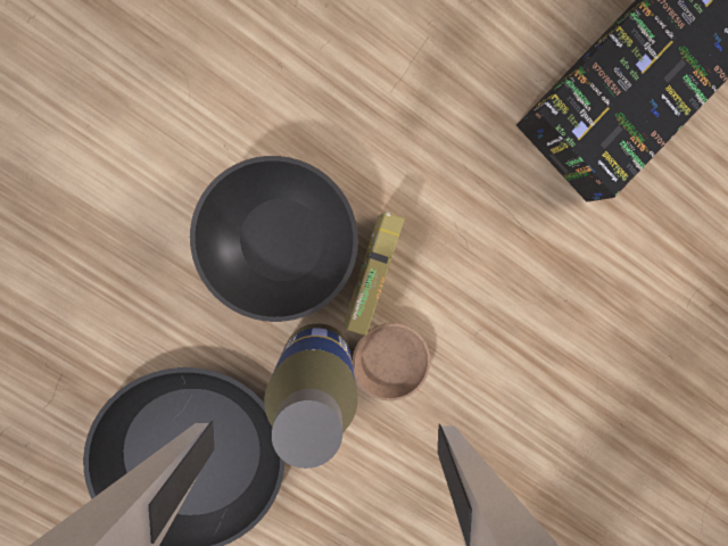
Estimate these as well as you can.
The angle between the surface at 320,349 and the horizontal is 90°.
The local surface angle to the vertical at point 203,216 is 10°.
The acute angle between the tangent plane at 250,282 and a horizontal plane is 40°.
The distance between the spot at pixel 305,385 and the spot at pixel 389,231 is 11 centimeters.
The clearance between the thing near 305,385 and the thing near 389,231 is 1 centimeter.
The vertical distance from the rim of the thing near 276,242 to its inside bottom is 3 centimeters.
